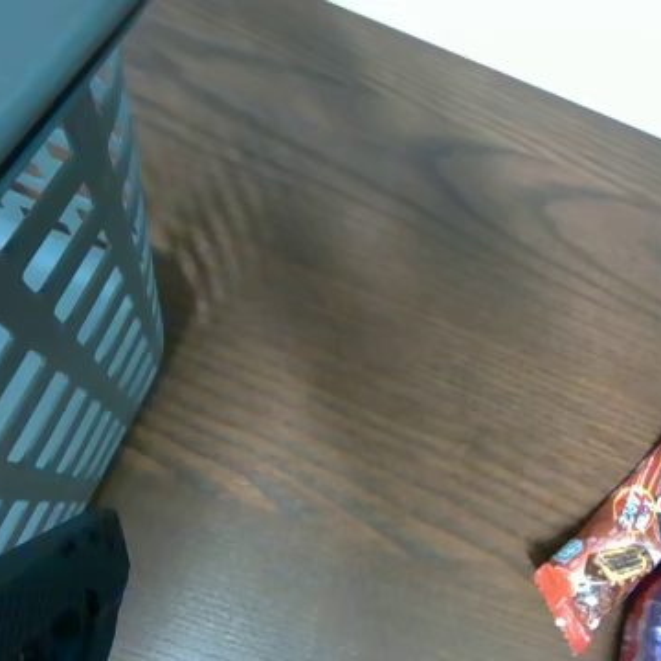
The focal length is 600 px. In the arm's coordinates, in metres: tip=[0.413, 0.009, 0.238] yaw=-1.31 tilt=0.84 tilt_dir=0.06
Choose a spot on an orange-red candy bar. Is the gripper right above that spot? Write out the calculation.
Orange-red candy bar: at (652, 507)
Going straight down, the gripper lands at: (303, 551)
Gap right in the image ≈ 0.199 m
Gap up in the image ≈ 0.027 m
Image right, in the arm's axes = (cos(yaw), sin(yaw)) = (cos(-1.31), sin(-1.31)) = (0.258, -0.966)
Image up, in the arm's axes = (-sin(yaw), cos(yaw)) = (0.966, 0.258)
Move = gap right * image right + gap up * image up = 0.199 * (0.258, -0.966) + 0.027 * (0.966, 0.258) = (0.077, -0.185) m
Target = tip + move = (0.413, 0.009) + (0.077, -0.185) = (0.490, -0.176) m
Distance to move = sqrt(0.077^2 + (-0.185)^2) = 0.200 m
Lined up (within 0.02 m)? 0.200 >= 0.02, so no
